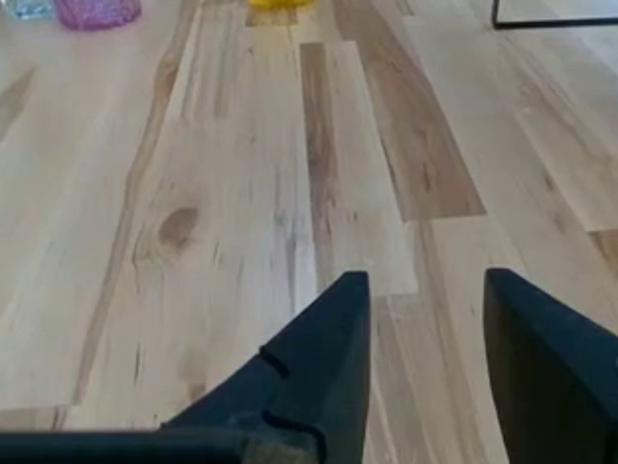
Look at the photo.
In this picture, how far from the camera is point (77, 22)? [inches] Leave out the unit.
21.0
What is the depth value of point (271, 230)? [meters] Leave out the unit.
0.320
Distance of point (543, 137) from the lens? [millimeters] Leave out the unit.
372
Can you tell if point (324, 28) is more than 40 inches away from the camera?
no
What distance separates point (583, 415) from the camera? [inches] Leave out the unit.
2.6
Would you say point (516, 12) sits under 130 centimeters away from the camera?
yes
